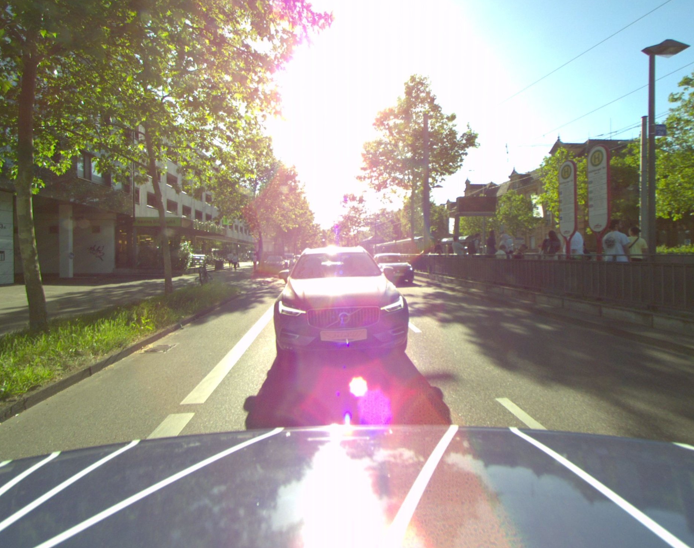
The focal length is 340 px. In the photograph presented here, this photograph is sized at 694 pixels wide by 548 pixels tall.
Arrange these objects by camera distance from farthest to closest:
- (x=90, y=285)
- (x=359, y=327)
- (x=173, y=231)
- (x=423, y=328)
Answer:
1. (x=173, y=231)
2. (x=90, y=285)
3. (x=423, y=328)
4. (x=359, y=327)

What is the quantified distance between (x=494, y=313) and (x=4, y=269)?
65.8 ft

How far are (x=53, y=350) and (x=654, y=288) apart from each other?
9500mm

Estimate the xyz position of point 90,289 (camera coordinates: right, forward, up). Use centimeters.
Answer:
(-1133, 1477, -66)

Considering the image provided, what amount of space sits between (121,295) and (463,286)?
13.1 metres

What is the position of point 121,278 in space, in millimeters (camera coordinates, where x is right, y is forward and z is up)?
(-14081, 20883, -255)

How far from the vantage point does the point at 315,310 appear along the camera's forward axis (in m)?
4.40

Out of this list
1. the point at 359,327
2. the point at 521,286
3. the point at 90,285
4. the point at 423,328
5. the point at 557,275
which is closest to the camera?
the point at 359,327

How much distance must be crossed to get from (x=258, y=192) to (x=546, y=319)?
75.1ft

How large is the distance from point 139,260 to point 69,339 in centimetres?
2092

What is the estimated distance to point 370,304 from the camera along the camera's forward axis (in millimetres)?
4641

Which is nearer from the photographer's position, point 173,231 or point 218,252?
point 173,231

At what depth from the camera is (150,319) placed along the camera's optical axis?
7339 millimetres

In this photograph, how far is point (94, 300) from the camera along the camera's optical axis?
11.8 metres

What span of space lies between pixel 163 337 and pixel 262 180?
778 inches

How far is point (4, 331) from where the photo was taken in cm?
718

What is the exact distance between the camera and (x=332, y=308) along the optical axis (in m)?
4.59

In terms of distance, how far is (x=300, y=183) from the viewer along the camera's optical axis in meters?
27.1

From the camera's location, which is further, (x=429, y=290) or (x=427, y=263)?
(x=427, y=263)

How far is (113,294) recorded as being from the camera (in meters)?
13.3

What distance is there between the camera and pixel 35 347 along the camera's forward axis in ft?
16.7

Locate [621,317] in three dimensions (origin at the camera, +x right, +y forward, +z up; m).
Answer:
(4.84, 6.15, -0.76)

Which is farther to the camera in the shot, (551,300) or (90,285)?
(90,285)
